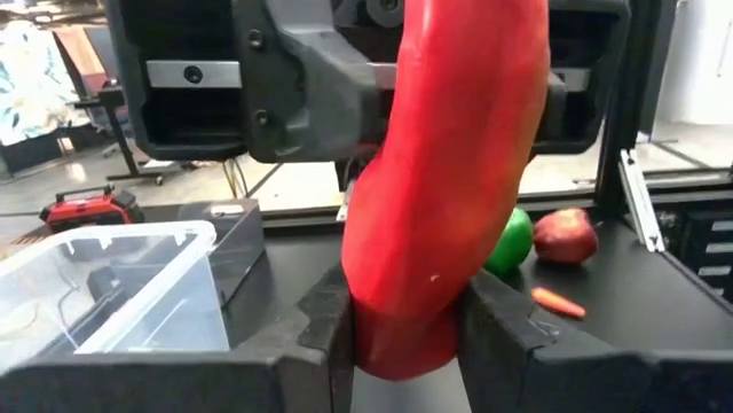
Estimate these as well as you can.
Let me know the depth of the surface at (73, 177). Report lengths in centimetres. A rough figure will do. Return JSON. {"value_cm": 395}
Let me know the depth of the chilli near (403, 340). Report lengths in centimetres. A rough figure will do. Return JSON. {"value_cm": 9}
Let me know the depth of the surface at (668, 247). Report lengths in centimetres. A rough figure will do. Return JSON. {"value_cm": 61}
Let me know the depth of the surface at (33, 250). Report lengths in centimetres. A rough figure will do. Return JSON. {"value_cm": 36}
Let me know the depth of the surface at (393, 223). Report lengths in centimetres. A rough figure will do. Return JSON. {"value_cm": 7}
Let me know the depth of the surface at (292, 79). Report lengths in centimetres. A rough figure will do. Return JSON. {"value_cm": 12}
